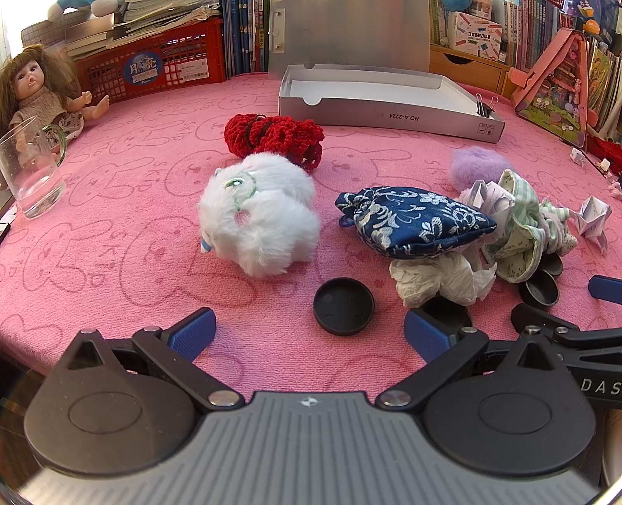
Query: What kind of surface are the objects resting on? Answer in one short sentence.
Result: They are resting on a surface covered with a pink patterned cloth.
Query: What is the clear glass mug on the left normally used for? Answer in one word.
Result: Drinking
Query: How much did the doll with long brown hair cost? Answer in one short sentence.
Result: The photo doesn't show the doll's price, so I can't tell.
Query: Hey, which is nearer the camera, the open grey box at (389, 105) or the spot at (133, 258)?
Result: spot at (133, 258)
Query: How far is the spot at (224, 97) from me, looking through this camera, in metres? Leave out the unit.
Result: 0.419
Query: Could you check which is nearer to the camera, the red crate at (156, 66) or the blue flowered pouch at (416, 222)?
Result: blue flowered pouch
Query: The white fluffy toy at (259, 212) closer than 0.3 m to the lens?
Result: Yes
